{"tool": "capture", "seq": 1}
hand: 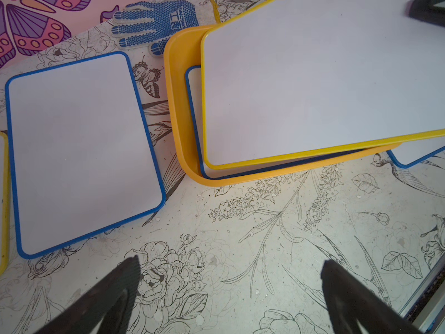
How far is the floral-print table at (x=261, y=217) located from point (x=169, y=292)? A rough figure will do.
17 cm

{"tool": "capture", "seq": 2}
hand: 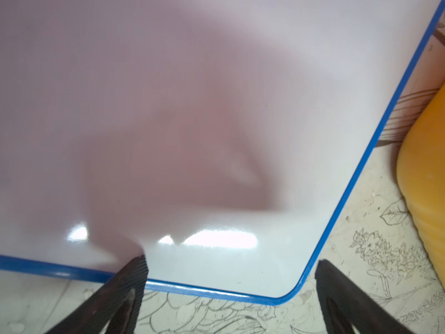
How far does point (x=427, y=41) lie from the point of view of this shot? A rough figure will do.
12 cm

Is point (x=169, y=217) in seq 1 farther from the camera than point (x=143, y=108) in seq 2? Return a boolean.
true

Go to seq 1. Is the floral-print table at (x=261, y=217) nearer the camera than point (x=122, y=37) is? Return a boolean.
true

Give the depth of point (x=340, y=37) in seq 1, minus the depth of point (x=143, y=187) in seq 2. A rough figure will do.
12 cm

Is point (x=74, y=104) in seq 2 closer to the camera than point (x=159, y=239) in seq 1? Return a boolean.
true

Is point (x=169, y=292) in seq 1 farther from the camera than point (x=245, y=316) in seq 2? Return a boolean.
true

